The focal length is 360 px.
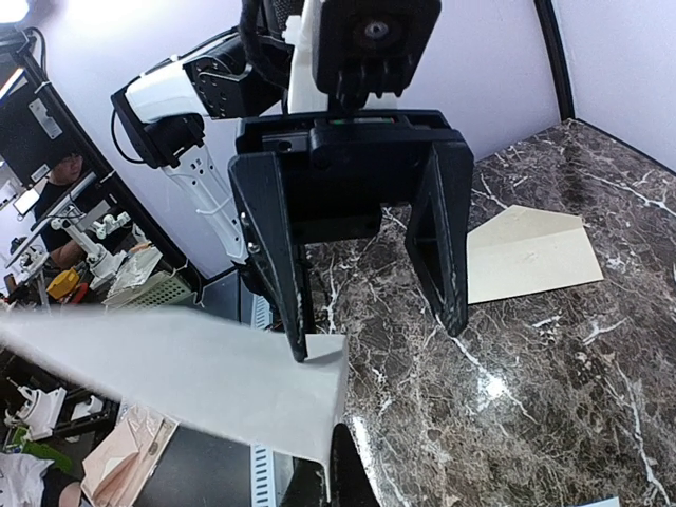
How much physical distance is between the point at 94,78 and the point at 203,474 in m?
0.748

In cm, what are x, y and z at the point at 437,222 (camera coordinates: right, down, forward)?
(4.3, -1.3, 13.9)

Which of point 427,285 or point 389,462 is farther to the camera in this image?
point 389,462

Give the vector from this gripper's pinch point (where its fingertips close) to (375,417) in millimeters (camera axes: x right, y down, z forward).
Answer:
(60, 156, 334)

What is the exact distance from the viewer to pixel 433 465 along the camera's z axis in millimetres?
348

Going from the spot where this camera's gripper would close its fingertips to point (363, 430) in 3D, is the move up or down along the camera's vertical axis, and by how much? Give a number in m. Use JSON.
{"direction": "down", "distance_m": 0.171}

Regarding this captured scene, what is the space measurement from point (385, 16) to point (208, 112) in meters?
0.222

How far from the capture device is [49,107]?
1.811 ft

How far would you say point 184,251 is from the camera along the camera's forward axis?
827mm

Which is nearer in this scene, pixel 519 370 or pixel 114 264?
pixel 519 370

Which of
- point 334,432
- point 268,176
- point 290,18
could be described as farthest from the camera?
point 290,18

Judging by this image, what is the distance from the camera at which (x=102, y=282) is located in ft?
3.861

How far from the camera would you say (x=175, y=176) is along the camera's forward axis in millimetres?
456

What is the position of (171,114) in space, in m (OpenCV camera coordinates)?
(-0.168, -0.150, 0.344)

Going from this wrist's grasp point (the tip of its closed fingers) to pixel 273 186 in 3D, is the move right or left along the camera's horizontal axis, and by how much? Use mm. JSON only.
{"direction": "left", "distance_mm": 21}

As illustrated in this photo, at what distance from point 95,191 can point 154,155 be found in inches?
20.18

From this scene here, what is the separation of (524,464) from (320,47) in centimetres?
40.6

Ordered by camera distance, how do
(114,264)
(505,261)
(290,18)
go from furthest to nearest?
1. (114,264)
2. (505,261)
3. (290,18)

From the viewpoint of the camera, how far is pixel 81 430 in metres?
0.659

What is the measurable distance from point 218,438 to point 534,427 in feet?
1.479

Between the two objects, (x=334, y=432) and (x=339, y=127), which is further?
(x=339, y=127)

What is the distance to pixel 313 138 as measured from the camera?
14.4cm

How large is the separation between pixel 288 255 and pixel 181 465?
1.797 ft

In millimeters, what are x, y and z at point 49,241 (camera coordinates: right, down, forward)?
(-1301, -61, 1344)

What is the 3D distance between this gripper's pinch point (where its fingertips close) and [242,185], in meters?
0.095

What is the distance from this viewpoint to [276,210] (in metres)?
0.133

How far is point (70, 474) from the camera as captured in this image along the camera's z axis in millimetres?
664
